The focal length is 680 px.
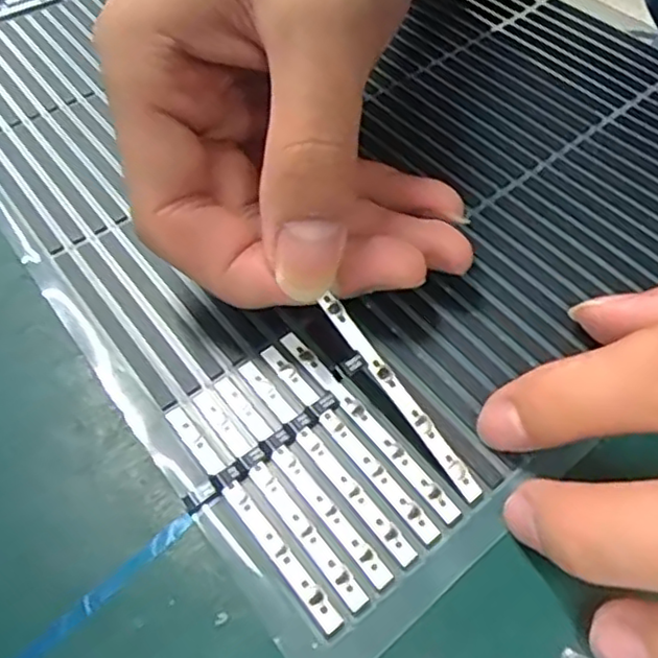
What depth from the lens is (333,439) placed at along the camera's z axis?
0.160 m

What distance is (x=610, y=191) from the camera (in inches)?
8.00

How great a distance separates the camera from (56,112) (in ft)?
0.760

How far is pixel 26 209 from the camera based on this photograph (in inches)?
8.16

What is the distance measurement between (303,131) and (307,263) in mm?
30

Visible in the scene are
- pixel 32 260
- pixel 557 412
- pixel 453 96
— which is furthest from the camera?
pixel 453 96

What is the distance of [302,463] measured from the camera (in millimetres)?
157

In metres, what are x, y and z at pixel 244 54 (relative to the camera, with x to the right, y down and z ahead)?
(-0.020, -0.066, 0.159)

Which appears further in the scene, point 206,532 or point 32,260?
point 32,260

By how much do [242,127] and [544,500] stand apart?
0.119 m

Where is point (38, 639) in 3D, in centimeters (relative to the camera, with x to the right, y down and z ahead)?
(-5.5, 5.9, 14.1)

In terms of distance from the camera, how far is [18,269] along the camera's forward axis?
7.62 inches

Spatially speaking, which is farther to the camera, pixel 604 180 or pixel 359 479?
pixel 604 180

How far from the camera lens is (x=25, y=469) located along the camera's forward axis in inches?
6.31

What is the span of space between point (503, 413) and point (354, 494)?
37 millimetres

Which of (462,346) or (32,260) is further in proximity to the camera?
(32,260)

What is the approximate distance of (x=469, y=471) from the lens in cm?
15.2

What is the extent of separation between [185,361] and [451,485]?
0.236 feet

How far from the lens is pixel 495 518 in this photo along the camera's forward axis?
5.83 inches

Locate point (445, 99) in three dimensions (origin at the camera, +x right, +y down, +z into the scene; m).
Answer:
(0.040, -0.079, 0.225)

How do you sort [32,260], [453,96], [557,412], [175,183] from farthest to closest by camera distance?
[453,96] > [32,260] > [175,183] > [557,412]

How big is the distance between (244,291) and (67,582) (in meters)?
0.069

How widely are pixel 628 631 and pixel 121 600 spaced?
9.6 centimetres
